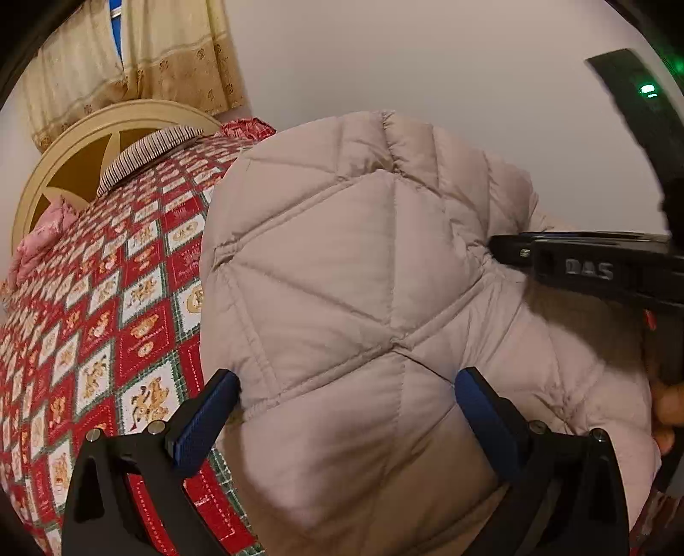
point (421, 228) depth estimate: 12 cm.
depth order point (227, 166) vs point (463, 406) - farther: Point (227, 166).
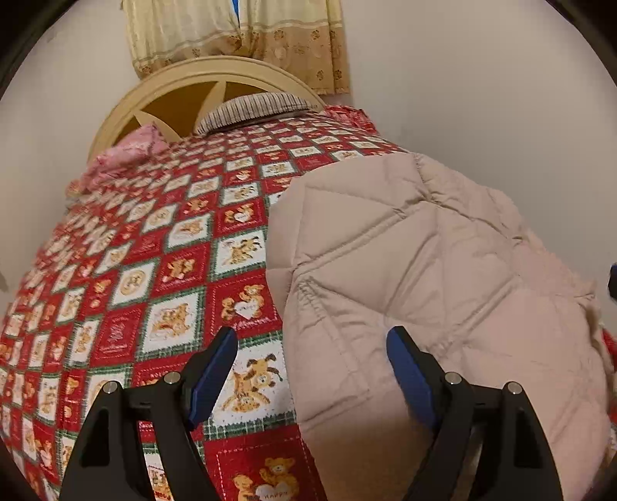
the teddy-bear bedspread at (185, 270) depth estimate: 31 cm.
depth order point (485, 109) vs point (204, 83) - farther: Point (204, 83).
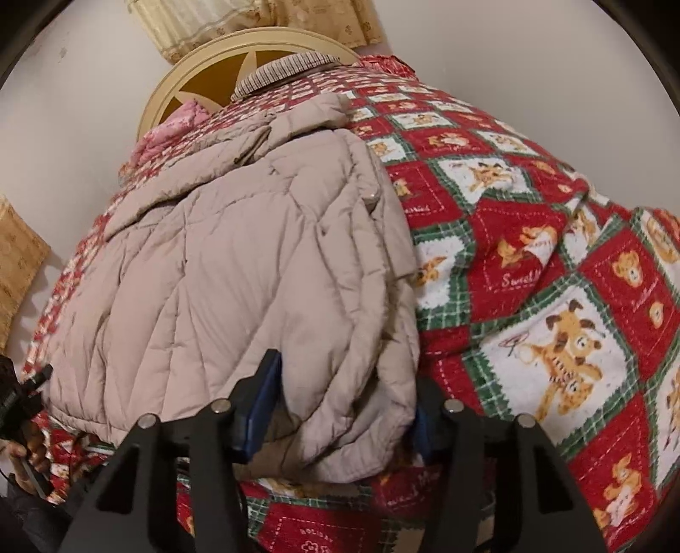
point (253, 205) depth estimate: 17 cm.
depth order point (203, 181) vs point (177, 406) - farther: Point (203, 181).
